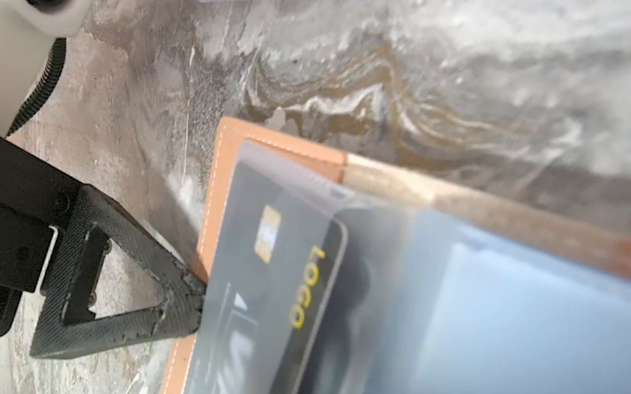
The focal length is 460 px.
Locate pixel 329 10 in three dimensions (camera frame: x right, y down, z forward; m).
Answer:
(0.002, -0.044, 0.122)

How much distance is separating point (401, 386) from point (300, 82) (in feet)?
0.25

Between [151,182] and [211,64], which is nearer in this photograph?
[211,64]

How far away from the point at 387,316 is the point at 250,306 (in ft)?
0.11

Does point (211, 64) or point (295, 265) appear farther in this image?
point (211, 64)

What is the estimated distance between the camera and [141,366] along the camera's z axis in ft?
0.57

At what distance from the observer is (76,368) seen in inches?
8.98

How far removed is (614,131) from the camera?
7.7cm

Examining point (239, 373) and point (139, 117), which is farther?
point (139, 117)

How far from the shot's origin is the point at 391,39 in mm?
107

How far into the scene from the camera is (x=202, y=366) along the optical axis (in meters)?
0.13

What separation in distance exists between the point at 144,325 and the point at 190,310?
0.058ft

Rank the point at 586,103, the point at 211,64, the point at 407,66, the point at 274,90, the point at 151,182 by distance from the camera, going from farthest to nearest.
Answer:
the point at 151,182 > the point at 211,64 > the point at 274,90 > the point at 407,66 > the point at 586,103

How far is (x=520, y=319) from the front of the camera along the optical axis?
7.2 centimetres

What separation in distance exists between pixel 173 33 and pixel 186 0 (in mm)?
14

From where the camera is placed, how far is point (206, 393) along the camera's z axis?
12.1 cm

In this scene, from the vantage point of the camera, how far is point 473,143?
9.1 centimetres

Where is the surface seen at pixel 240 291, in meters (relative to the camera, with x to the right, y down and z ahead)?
(-0.019, 0.022, 0.112)

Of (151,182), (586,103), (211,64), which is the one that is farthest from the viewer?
(151,182)

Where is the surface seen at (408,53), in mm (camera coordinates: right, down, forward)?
(17, -27, 103)

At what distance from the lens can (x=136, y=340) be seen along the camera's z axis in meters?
0.14

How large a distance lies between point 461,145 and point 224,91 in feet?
0.28

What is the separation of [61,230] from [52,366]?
0.510ft
